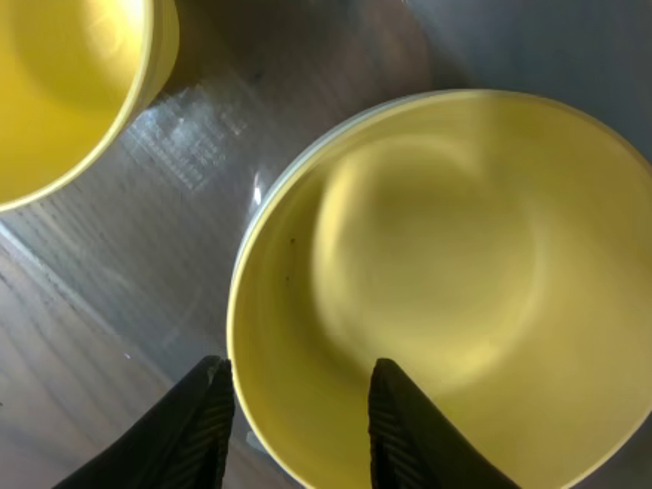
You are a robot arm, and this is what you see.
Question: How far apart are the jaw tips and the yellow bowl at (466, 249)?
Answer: around 3.9 in

